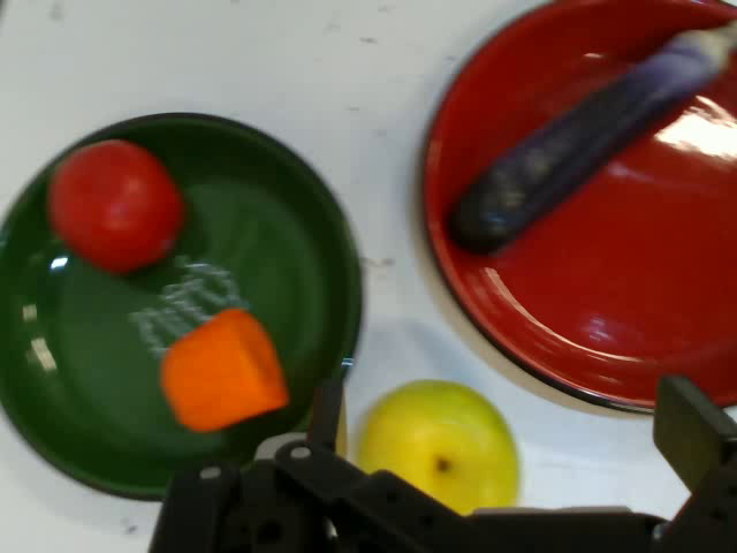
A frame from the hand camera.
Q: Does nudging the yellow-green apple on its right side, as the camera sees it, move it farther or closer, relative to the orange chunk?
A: closer
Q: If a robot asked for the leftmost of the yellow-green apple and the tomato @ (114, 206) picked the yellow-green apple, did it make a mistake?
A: yes
